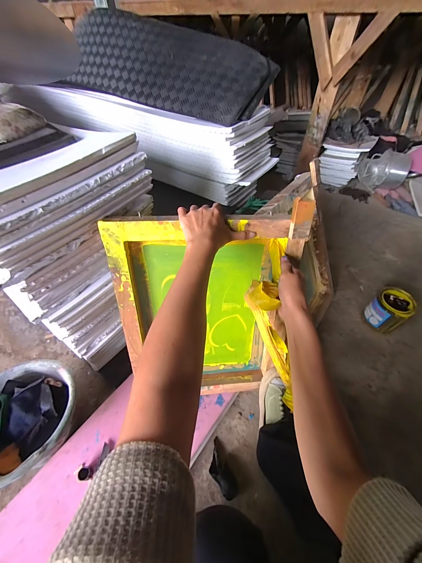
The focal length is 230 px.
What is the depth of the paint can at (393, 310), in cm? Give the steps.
Edge pixels: (367, 324), (409, 293)
Physical size: about 18.0 cm
Size in the image = sqrt((409 - 367)^2 + (324 - 293)^2) = 52 px
Depth = focal length * physical size / size in the image = 230 * 18.0 / 52 = 79.6 cm
